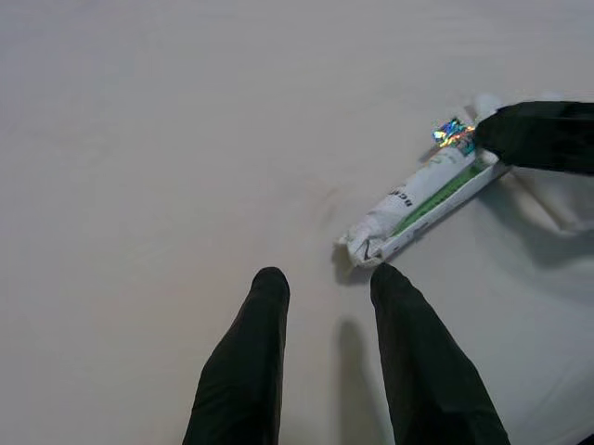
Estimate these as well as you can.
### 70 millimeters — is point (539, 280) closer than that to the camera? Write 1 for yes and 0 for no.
0

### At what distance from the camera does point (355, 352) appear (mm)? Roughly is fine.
136

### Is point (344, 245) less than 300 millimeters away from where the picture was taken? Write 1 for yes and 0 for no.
1

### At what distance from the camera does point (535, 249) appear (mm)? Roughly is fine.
162

